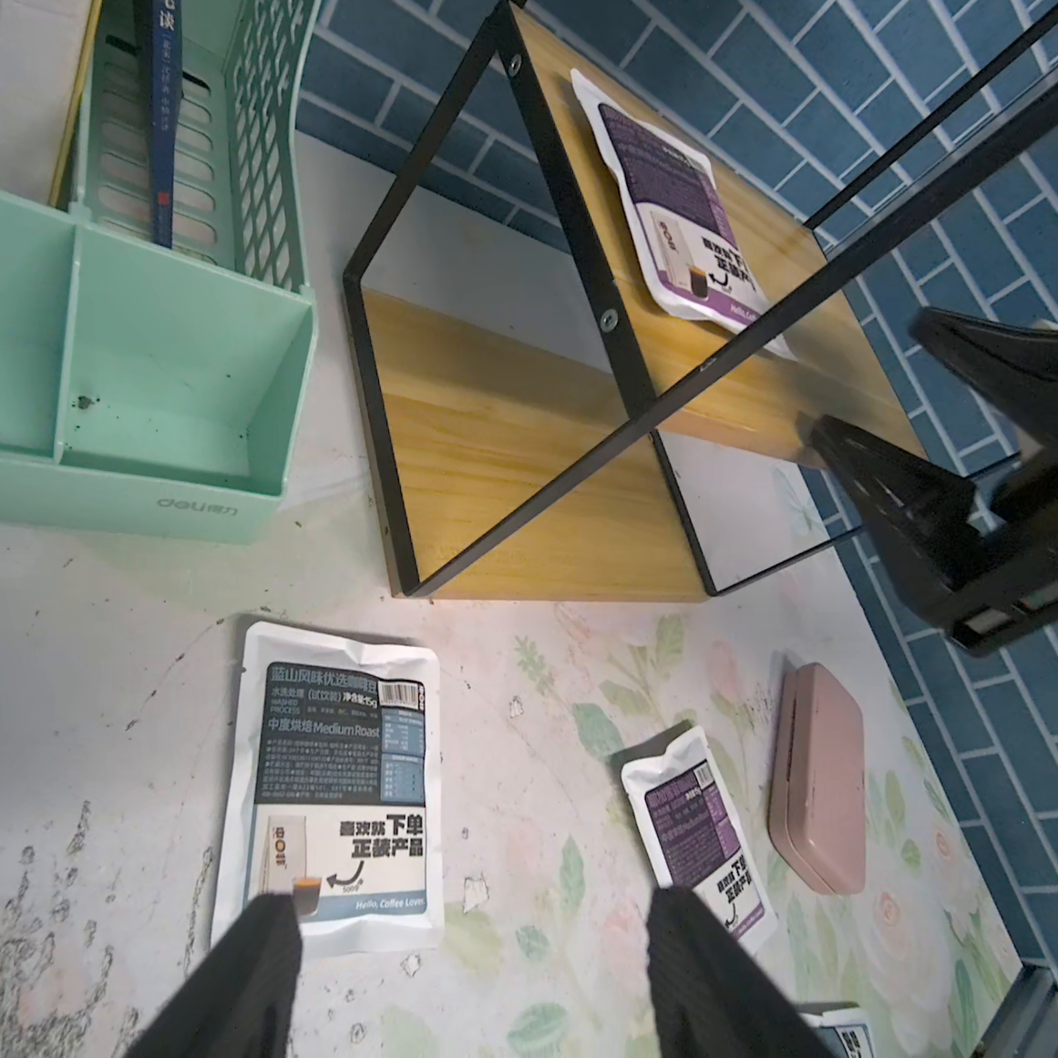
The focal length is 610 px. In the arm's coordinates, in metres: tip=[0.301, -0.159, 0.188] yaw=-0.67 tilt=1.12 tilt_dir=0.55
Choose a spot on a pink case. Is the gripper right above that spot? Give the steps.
Pink case: at (816, 820)
Where the gripper would land: (186, 926)
Offset right in the picture ≈ 0.387 m
Offset up in the picture ≈ 0.062 m
Picture right, in the arm's axes = (cos(yaw), sin(yaw)) = (cos(-0.67), sin(-0.67)) = (0.784, -0.621)
Picture up, in the arm's axes = (-sin(yaw), cos(yaw)) = (0.621, 0.784)
Move = offset right × picture right + offset up × picture up = 0.387 × (0.784, -0.621) + 0.062 × (0.621, 0.784) = (0.342, -0.192) m
Goal = tip + move = (0.301, -0.159) + (0.342, -0.192) = (0.643, -0.351) m
Distance to move = √(0.342² + (-0.192)²) = 0.392 m
Lined up (within 0.02 m)? 0.392 ≥ 0.02, so no
